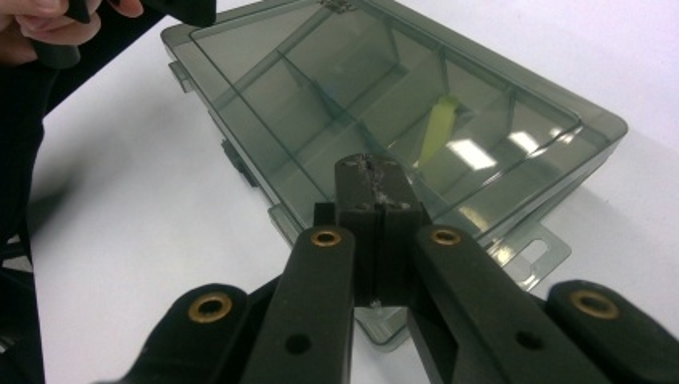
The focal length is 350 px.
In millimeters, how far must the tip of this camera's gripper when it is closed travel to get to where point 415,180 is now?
63

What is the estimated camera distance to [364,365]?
17.7 centimetres

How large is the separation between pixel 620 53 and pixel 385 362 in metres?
0.218

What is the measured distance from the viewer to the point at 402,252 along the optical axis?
0.084 meters

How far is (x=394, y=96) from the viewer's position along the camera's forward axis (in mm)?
197

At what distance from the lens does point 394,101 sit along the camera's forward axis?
198 mm

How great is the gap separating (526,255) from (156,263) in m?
0.242

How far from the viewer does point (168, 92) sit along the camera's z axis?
0.349m

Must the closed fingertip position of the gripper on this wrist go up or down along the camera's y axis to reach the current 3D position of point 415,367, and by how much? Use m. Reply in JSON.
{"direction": "down", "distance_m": 0.077}

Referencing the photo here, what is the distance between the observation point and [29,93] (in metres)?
0.268

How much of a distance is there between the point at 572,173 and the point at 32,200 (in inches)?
18.27

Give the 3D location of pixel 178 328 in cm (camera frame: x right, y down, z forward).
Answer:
(-2.5, 2.1, 5.4)

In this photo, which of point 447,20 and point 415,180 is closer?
point 415,180

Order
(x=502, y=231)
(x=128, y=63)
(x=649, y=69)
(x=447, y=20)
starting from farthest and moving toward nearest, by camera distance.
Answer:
(x=128, y=63) → (x=447, y=20) → (x=649, y=69) → (x=502, y=231)

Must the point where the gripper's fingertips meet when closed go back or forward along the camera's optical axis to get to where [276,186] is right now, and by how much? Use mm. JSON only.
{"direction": "forward", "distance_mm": 80}

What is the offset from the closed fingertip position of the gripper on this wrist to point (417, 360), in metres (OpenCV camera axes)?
(0.030, 0.074, 0.057)

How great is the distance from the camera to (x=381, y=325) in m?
0.133

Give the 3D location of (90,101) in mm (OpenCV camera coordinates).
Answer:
(-288, -107, 401)

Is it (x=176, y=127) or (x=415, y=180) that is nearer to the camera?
(x=415, y=180)

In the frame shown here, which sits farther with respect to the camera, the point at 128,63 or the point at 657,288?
the point at 128,63

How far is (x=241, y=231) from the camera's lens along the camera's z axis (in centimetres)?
24.0

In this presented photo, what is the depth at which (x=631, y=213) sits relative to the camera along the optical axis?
165 millimetres

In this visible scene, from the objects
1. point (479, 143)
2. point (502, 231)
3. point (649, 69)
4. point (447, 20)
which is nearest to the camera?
point (502, 231)

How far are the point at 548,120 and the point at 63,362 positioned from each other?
34.6cm

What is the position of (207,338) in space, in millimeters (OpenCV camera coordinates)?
(-20, 22, 53)

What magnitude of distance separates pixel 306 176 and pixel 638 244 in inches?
6.43

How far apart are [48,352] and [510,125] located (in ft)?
1.139
